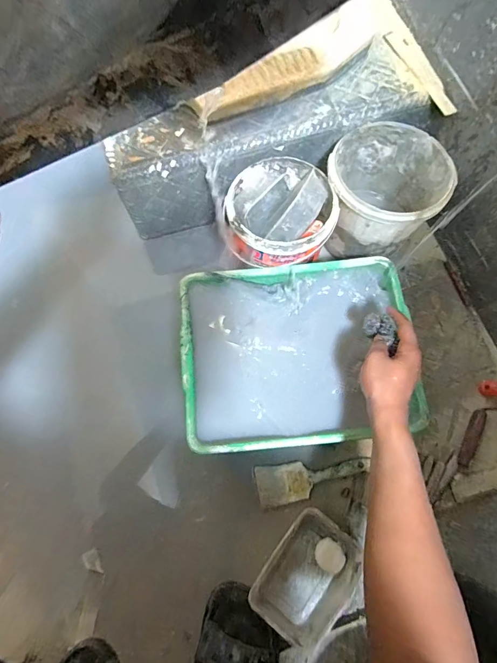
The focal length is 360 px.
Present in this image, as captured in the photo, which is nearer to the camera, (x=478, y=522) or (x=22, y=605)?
(x=478, y=522)

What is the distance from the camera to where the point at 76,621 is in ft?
1.947

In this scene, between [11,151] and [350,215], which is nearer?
[11,151]

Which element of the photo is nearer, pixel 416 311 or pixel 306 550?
pixel 306 550

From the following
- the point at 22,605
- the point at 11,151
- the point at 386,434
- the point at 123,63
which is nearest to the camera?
the point at 11,151

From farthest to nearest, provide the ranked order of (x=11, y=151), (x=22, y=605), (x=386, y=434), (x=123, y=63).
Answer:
(x=22, y=605) → (x=386, y=434) → (x=123, y=63) → (x=11, y=151)

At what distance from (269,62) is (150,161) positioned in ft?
0.868

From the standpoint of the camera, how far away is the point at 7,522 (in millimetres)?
650

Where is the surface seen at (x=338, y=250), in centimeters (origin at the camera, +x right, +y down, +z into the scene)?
(18.0, -16.3, 73.3)

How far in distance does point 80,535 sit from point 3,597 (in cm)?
13.5

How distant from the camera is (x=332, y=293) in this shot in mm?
656

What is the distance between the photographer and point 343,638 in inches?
22.01

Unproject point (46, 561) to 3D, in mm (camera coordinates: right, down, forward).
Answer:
(-353, 400, 635)

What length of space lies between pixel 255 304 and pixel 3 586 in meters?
0.634

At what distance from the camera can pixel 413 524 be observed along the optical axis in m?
0.372

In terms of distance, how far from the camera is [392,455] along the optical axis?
1.359 ft

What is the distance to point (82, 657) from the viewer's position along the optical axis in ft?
1.825

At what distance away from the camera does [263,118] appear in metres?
0.651

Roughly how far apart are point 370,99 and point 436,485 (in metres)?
0.699

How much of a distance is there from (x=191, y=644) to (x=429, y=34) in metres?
1.114

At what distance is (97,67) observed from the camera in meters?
0.325

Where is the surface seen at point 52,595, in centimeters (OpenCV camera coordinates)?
(-32.9, 44.3, 61.1)

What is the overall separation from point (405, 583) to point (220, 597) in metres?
0.344
